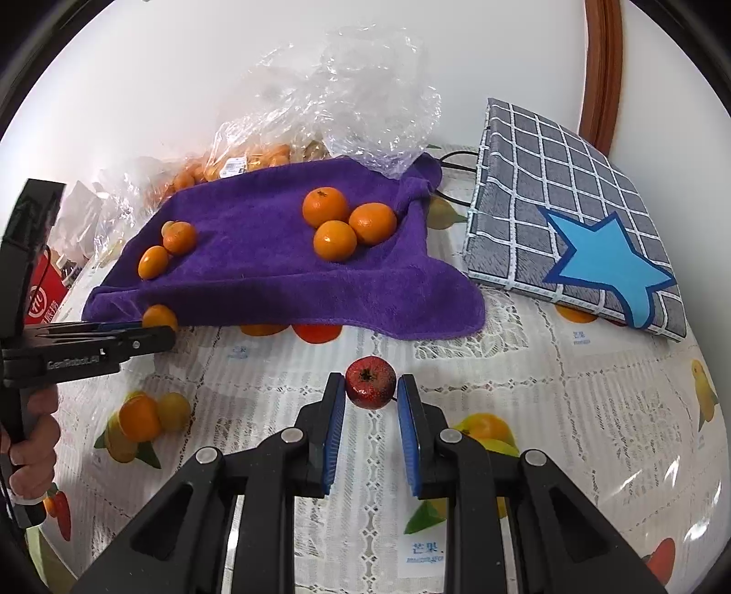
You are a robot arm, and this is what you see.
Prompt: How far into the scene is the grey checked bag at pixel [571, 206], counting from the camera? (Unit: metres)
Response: 0.228

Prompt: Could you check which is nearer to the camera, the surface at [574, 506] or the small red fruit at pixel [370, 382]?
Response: surface at [574, 506]

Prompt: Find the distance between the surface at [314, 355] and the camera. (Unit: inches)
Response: 7.0

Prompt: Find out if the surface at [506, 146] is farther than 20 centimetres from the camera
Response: yes

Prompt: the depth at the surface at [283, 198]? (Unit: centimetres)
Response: 30.9

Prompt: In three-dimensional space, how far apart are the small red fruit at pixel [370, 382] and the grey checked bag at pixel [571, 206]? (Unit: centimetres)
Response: 27.9

